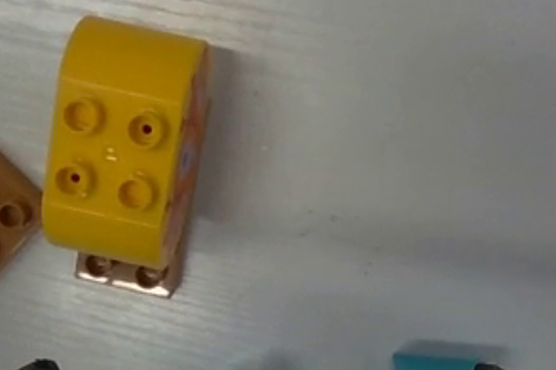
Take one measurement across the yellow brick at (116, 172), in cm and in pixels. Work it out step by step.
True size ≈ 6.0 cm
Edges: (100, 257), (145, 30)
Size in the image = √((145 − 100)² + (257 − 30)²) = 231 px
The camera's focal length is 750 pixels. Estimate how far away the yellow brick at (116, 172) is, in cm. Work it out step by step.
Distance from the camera = focal length × true size ÷ size in the image = 750 × 6.0 ÷ 231 = 19.5 cm
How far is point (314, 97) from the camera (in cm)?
22.5
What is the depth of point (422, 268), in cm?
23.8
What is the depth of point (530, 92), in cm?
22.1
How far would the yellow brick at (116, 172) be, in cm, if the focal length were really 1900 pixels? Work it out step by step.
Distance from the camera = focal length × true size ÷ size in the image = 1900 × 6.0 ÷ 231 = 49.4 cm
